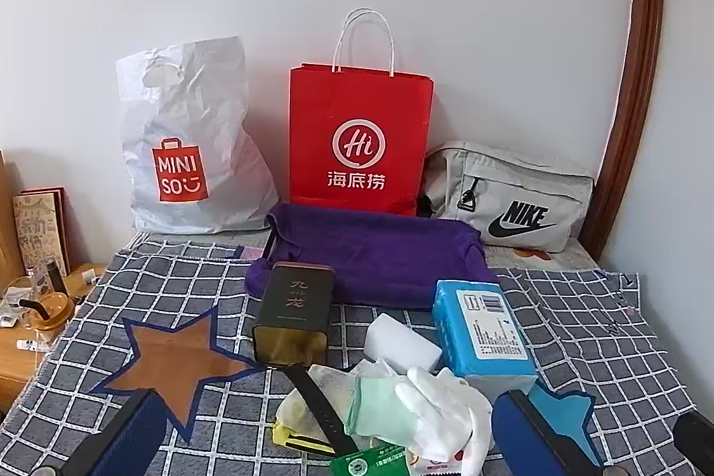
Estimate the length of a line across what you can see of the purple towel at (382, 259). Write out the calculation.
True size ≈ 34.4 cm
Opposite edges: (266, 250), (487, 268)
Apparent size = √((487 − 266)² + (268 − 250)²) = 222 px
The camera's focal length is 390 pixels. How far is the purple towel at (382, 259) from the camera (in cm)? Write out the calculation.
Distance = focal length × true size / apparent size = 390 × 34.4 / 222 = 60.4 cm
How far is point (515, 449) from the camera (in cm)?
9.1
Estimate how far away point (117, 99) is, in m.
0.645
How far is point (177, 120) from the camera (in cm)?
49.4
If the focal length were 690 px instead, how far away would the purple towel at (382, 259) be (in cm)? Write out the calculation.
Distance = focal length × true size / apparent size = 690 × 34.4 / 222 = 106.9 cm
